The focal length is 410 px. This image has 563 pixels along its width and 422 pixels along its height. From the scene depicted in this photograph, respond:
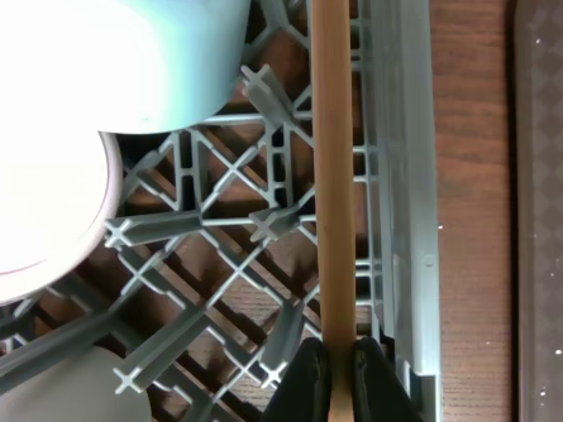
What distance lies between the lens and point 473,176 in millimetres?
222

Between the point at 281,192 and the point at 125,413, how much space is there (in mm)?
133

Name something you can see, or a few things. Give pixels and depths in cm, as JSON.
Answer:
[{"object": "light blue bowl", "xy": [180, 49], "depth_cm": 15.1}, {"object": "small white cup", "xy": [53, 397], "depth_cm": 18.7}]

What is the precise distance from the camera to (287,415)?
0.208 feet

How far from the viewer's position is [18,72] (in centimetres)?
14.7

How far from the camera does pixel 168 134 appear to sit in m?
0.232

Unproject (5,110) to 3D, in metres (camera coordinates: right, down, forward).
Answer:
(-0.097, -0.036, 0.158)

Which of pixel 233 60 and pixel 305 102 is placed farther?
pixel 305 102

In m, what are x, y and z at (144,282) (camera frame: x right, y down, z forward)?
(-0.070, 0.037, 0.224)

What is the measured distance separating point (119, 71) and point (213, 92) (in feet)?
0.123

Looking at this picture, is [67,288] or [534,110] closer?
[534,110]

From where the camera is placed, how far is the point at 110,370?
21.7 centimetres

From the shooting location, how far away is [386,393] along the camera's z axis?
0.066 meters

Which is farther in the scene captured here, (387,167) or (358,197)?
(358,197)

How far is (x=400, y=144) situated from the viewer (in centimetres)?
14.5

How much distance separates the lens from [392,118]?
0.529ft

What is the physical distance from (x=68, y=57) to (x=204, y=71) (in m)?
0.044

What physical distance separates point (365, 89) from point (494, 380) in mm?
184
